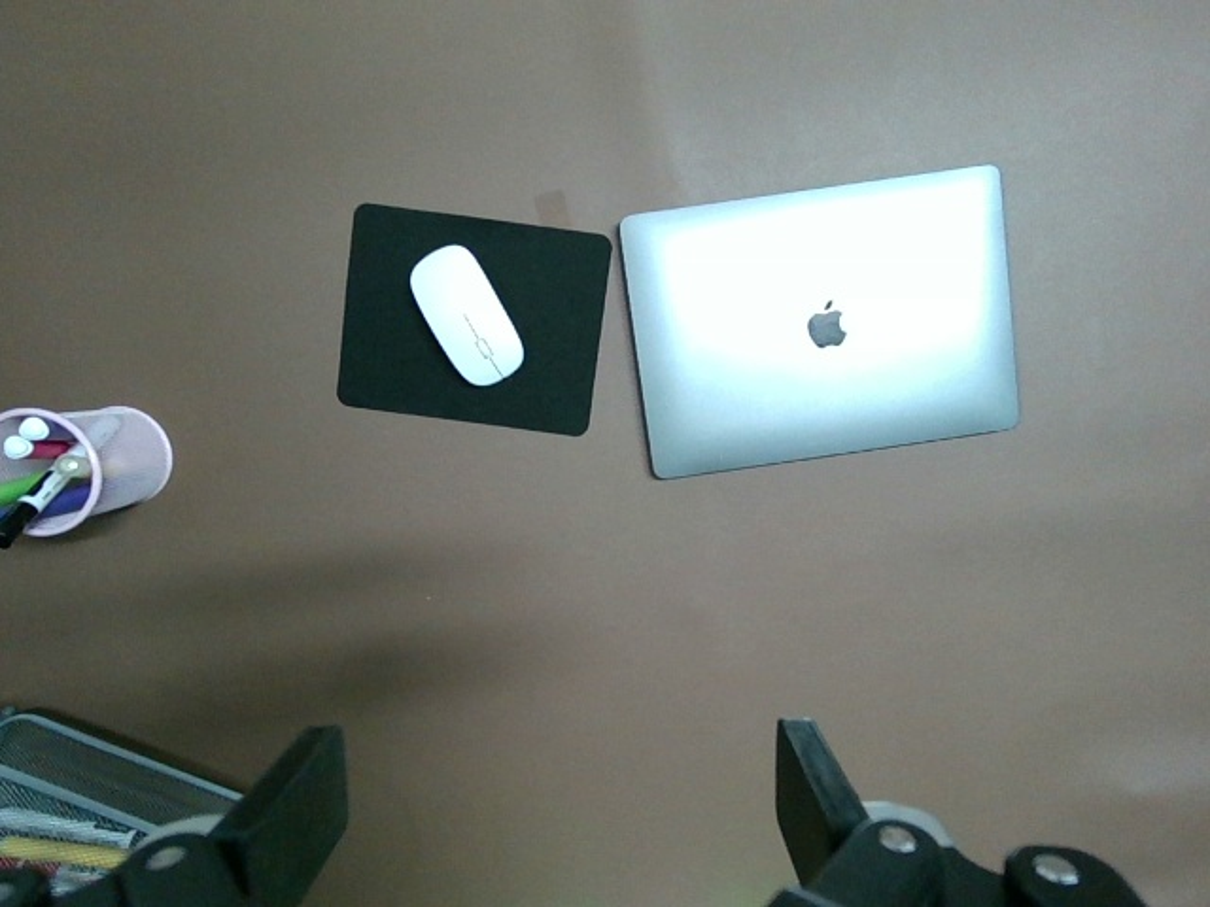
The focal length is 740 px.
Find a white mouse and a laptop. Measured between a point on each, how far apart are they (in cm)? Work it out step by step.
White mouse: pixel (467, 320), depth ≈ 56.8 cm
Laptop: pixel (821, 322), depth ≈ 58.4 cm
Gap in the image plane ≈ 27.9 cm
Depth gap = 58.4 - 56.8 = 1.6 cm
Distance = √(gap in the image plane² + depth gap²) = √(27.9² + 1.6²) = 27.9 cm
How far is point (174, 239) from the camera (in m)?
0.583
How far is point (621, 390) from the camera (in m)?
0.598
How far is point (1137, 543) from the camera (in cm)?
61.3
